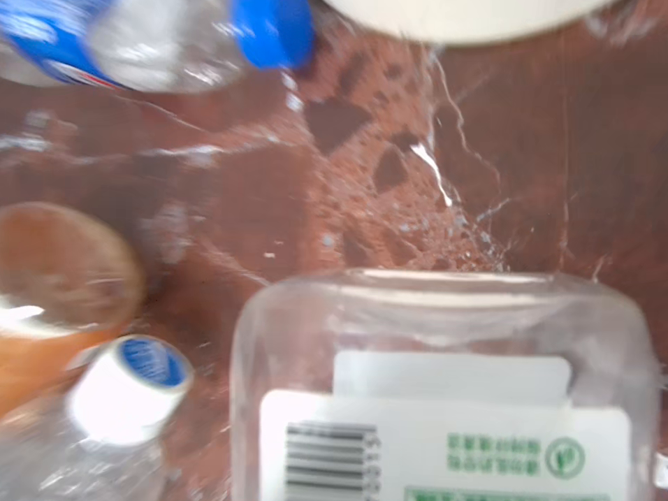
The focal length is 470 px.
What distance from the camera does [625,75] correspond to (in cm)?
15.2

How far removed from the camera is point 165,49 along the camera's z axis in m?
0.204

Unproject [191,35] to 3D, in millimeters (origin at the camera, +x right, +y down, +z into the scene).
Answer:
(-53, -78, 201)

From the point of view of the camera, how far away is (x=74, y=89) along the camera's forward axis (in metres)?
0.270

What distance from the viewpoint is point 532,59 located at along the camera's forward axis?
0.168 meters

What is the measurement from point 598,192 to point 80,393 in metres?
0.192

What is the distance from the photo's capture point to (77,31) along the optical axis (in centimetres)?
20.2

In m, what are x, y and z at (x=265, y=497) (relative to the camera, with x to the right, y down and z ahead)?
(-0.009, 0.034, 0.072)

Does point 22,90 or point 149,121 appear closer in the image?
point 149,121

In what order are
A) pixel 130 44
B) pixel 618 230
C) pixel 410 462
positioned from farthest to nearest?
pixel 130 44 > pixel 618 230 > pixel 410 462

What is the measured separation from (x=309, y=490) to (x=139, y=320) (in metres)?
0.184

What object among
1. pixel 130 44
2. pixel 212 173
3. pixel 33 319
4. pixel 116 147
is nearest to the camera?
pixel 33 319

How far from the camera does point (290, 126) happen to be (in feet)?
0.693

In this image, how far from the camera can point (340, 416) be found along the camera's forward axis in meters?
0.067

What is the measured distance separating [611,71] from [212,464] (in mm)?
213

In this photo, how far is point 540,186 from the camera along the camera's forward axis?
161 millimetres

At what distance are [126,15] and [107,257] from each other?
8.9cm

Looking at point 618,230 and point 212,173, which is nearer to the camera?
point 618,230

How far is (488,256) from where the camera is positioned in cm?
16.7

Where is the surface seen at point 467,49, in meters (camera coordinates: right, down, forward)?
(0.053, -0.074, 0.179)

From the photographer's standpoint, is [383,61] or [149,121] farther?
[149,121]

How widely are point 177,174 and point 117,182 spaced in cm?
3.4

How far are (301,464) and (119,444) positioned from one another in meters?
0.133
